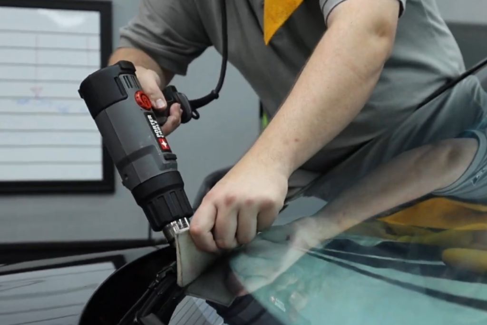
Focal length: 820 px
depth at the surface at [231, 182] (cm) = 85.1
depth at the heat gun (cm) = 101.9
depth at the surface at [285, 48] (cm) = 122.9
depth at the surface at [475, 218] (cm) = 82.1
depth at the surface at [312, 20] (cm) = 117.0
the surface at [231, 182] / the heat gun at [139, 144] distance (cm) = 20.9
